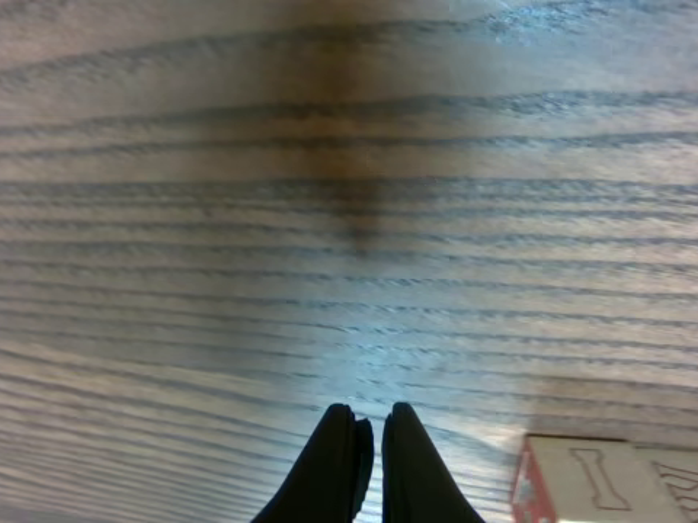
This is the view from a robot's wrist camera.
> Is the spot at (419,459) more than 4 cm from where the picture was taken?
yep
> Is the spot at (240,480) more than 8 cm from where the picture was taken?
yep
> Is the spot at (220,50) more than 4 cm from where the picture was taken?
yep
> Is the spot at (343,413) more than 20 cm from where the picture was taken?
nope
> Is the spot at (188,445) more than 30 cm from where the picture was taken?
nope
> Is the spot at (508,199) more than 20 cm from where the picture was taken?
nope
